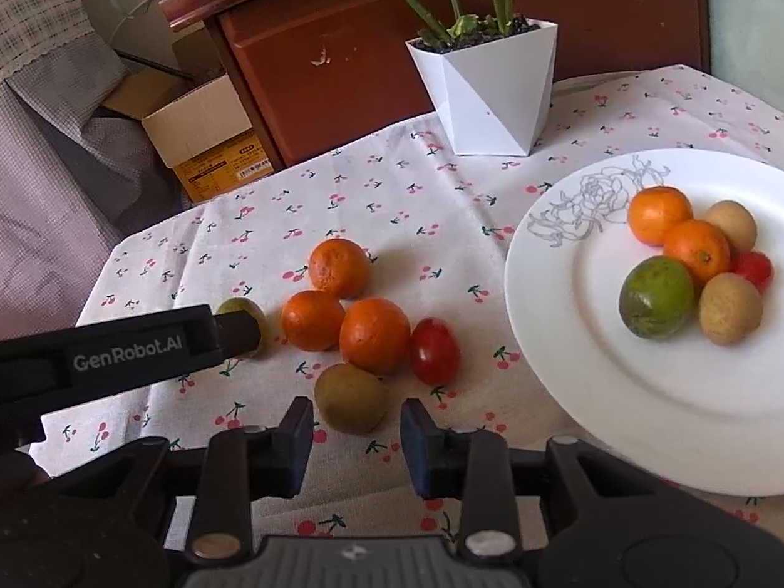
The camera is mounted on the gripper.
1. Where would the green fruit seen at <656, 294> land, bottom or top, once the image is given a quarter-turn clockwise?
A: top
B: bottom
B
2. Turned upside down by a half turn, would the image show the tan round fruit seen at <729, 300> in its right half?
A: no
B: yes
A
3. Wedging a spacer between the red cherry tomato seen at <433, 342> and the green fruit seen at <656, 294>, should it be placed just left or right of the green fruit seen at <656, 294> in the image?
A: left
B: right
A
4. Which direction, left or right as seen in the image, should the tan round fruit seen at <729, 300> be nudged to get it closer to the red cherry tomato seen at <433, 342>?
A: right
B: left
B
